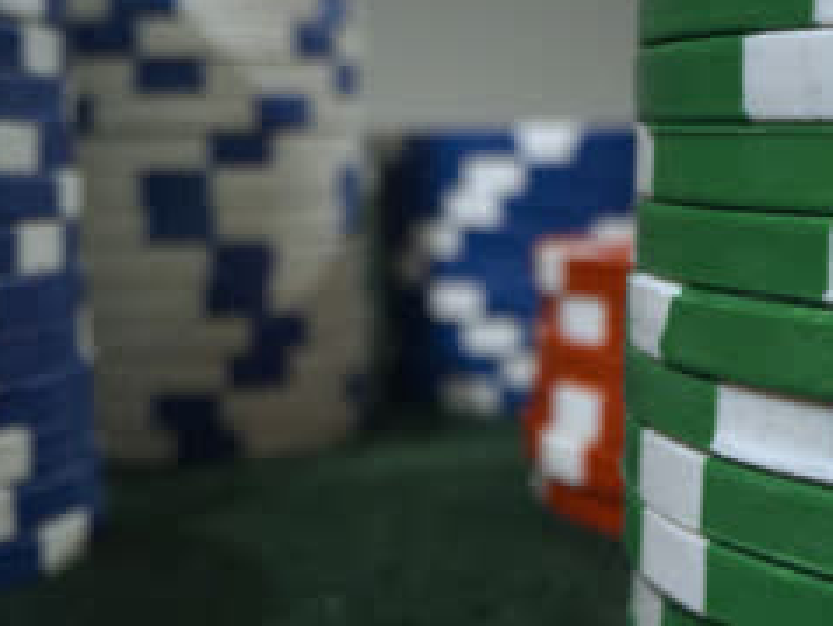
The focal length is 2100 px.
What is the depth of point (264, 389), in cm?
28.4
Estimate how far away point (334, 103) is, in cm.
28.6
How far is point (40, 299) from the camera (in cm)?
23.5
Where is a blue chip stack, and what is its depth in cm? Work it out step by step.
Pixel: (488, 250)
Opposite edges: (418, 400), (551, 124)
Apparent size = √((551 - 418)² + (400 - 124)²) = 306 px
Actual size ≈ 4.5 cm
Distance from the camera = focal length × actual size / apparent size = 2100 × 4.5 / 306 = 30.9 cm
